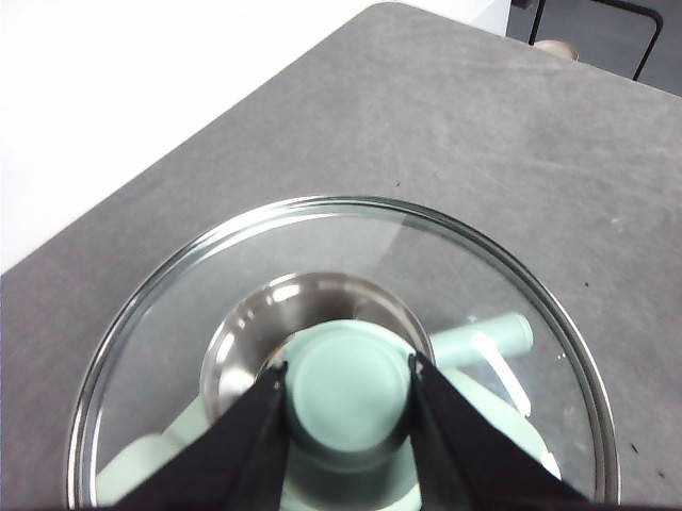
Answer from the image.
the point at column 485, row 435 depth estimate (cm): 8
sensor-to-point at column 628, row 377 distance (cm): 45
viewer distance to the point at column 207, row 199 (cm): 60
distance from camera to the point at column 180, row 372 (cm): 42
